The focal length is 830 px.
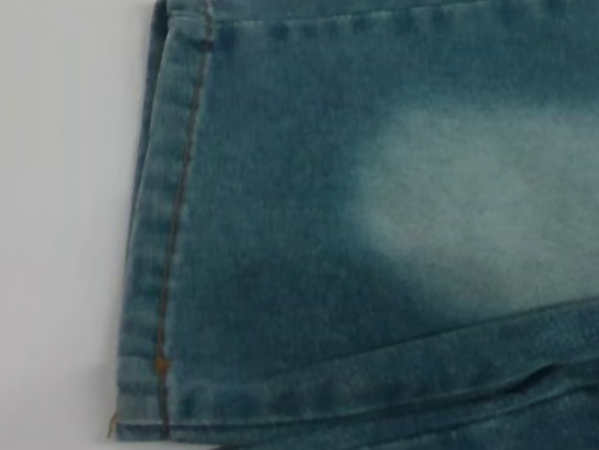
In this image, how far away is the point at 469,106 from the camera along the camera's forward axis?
0.339 m

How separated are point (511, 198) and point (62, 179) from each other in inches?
6.77

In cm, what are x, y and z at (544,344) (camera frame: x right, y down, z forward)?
(7.7, 3.8, 26.3)

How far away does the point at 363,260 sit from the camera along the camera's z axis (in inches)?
12.03

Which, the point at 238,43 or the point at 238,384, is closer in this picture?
the point at 238,384

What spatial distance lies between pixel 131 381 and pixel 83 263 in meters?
0.052

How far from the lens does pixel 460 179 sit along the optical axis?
0.323 m

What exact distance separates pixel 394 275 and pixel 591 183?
0.287 feet

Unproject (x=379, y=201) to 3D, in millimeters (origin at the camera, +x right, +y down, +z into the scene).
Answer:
(31, -9, 318)

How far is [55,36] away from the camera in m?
0.363

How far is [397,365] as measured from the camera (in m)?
0.264

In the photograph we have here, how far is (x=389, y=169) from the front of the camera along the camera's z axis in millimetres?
325

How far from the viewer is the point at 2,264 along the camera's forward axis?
30.8 centimetres

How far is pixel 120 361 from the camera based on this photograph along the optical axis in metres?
0.286

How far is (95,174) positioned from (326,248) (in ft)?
0.310

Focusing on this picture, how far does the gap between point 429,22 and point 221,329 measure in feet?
0.537

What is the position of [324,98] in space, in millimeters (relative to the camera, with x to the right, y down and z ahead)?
(10, -52, 341)

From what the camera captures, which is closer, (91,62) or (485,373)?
(485,373)

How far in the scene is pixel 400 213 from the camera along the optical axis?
31.6 cm

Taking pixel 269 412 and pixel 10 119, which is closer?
pixel 269 412

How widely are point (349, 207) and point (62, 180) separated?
11.0 centimetres
